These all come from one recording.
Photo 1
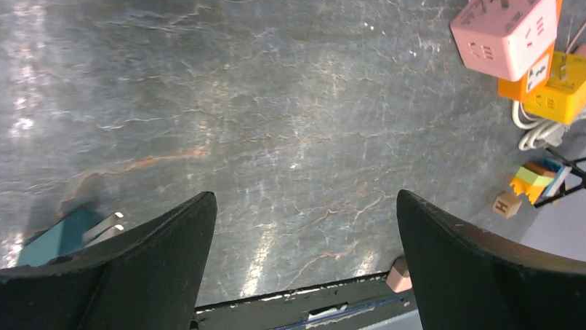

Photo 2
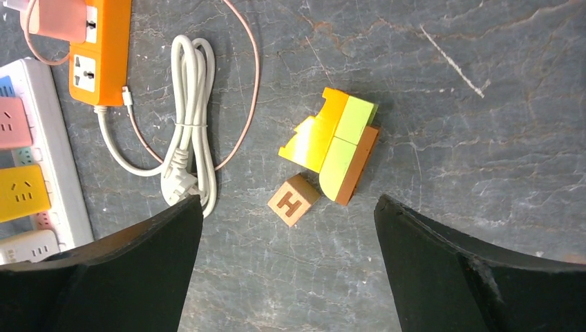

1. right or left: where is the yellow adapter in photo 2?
left
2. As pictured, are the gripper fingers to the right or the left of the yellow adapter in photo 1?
left
